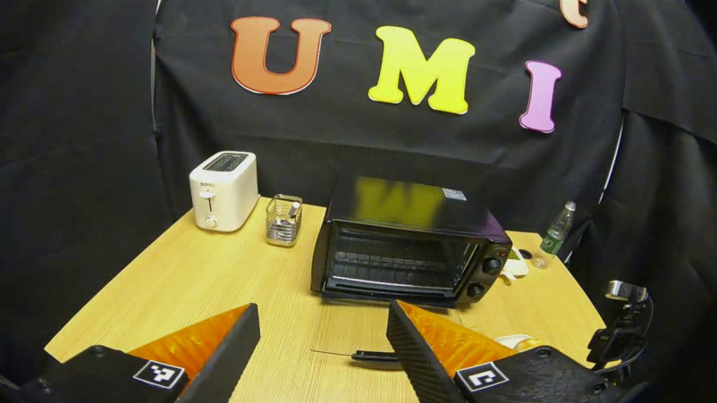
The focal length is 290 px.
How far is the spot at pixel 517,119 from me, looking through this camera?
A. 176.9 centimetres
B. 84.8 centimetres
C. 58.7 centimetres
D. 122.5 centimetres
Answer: B
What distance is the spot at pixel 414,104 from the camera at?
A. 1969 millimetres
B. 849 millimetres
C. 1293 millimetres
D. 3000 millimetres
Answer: B
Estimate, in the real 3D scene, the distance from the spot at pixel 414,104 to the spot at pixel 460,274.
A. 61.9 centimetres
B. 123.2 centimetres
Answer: A
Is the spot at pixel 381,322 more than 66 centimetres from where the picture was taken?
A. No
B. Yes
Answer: A
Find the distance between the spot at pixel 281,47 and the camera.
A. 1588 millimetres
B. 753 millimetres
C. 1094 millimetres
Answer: B
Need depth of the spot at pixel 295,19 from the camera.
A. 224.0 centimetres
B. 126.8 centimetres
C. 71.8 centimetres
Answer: C
